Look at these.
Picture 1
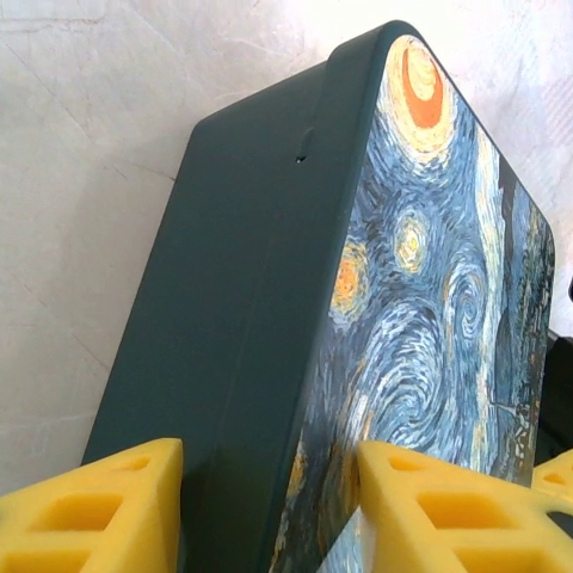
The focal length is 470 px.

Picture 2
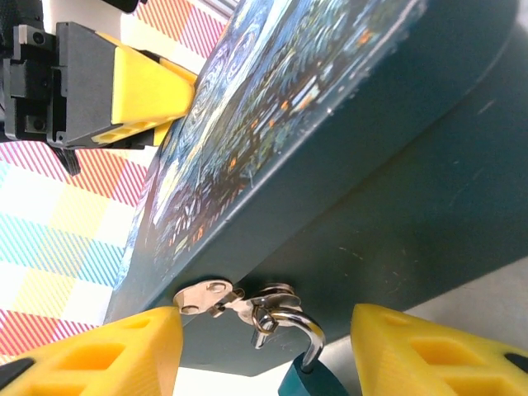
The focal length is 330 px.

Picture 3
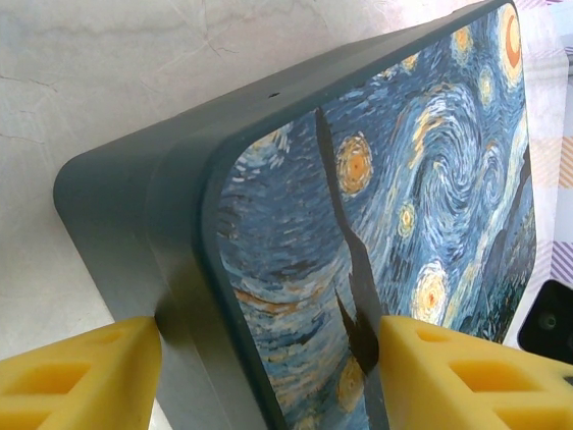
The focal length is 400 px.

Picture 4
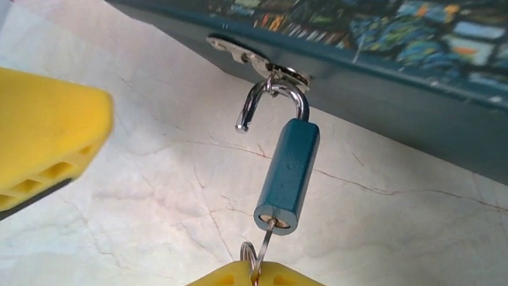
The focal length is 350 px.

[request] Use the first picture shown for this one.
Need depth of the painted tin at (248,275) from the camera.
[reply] 103mm
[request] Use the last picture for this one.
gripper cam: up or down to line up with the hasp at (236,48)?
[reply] up
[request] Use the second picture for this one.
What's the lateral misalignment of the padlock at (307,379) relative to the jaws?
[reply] right by 14mm
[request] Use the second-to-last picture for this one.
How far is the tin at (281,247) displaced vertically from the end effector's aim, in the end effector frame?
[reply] up by 33mm
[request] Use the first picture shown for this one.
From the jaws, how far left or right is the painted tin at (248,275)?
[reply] left by 4mm
